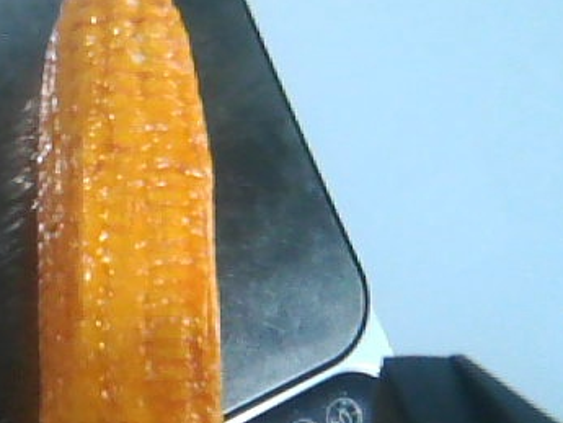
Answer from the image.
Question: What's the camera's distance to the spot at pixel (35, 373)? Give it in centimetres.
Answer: 19.0 cm

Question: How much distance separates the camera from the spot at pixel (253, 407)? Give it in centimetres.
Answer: 21.7 cm

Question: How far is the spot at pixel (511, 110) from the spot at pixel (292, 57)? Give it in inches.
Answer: 3.7 in

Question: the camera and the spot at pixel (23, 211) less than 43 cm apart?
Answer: Yes

